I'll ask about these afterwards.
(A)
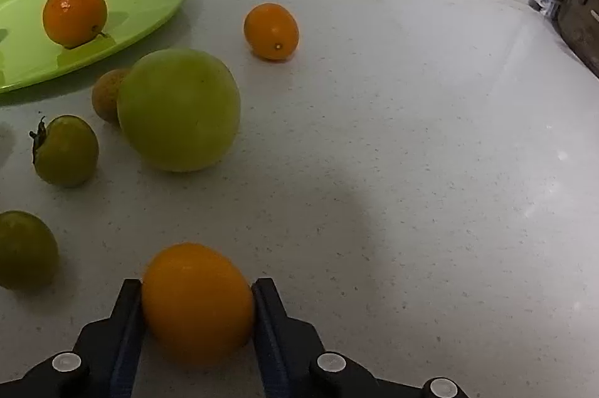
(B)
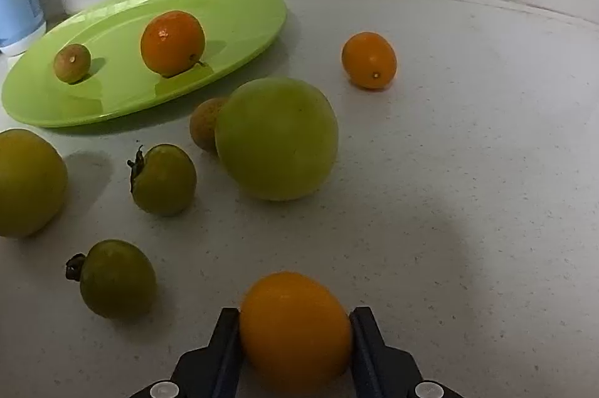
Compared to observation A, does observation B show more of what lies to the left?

yes

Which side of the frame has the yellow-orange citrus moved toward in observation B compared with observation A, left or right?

right

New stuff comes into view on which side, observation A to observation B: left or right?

left

